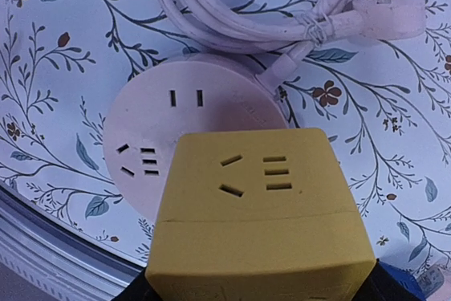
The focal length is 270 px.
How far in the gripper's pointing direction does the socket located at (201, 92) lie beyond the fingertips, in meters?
Approximately 0.05 m
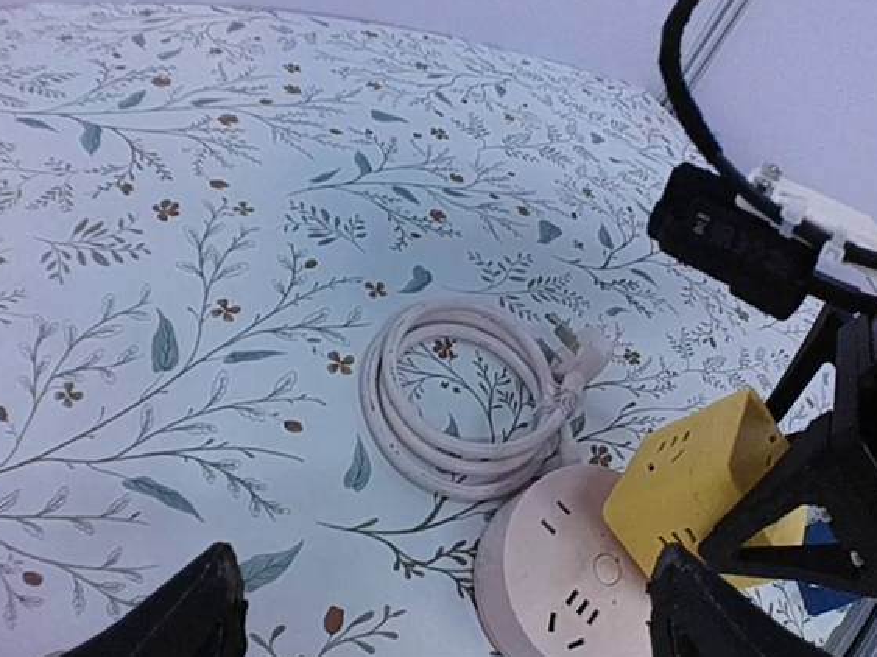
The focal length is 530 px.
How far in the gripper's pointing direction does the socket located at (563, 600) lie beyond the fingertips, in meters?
Approximately 0.06 m
